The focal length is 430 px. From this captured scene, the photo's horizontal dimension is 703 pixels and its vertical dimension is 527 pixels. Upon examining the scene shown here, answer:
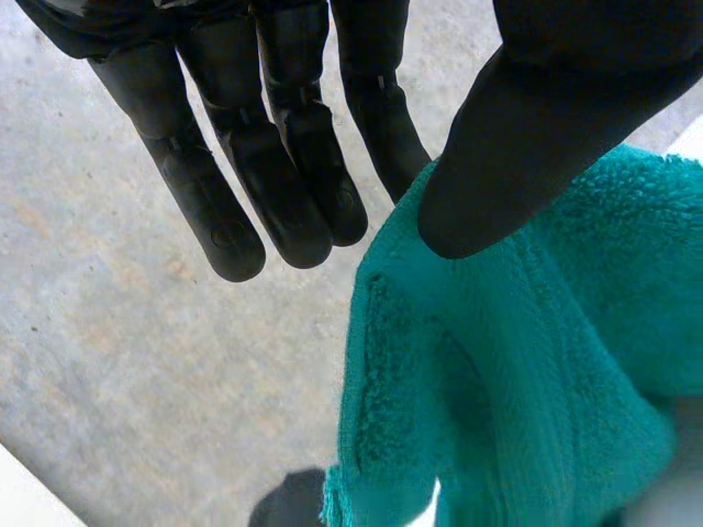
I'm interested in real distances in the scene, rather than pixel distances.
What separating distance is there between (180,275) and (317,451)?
13.03 inches

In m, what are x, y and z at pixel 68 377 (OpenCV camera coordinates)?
(-0.391, 0.152, 0.589)

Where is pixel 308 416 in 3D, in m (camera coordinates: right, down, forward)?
(-0.067, 0.224, 0.644)

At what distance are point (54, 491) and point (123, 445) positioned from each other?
102mm

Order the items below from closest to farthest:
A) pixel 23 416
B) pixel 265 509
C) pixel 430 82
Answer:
pixel 265 509 → pixel 23 416 → pixel 430 82

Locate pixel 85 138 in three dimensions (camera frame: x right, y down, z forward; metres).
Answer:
(-0.377, -0.181, 0.602)

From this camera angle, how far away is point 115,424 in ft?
1.958

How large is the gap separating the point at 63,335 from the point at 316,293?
0.355 metres

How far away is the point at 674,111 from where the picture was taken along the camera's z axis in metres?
0.780

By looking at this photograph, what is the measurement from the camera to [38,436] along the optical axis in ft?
1.902

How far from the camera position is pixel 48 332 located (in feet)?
1.923

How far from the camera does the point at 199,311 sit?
62.2 cm

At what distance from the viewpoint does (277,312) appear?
25.25 inches

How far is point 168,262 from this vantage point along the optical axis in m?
0.617

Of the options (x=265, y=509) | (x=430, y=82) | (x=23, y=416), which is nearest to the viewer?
(x=265, y=509)

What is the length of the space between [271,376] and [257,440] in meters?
0.096

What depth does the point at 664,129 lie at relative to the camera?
77.5 centimetres

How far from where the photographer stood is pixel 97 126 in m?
0.605

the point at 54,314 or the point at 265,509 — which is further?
the point at 54,314

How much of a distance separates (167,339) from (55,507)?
0.820 ft

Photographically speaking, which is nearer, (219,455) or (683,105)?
(219,455)

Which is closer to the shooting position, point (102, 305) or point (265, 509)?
point (265, 509)

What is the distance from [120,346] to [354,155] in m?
0.441
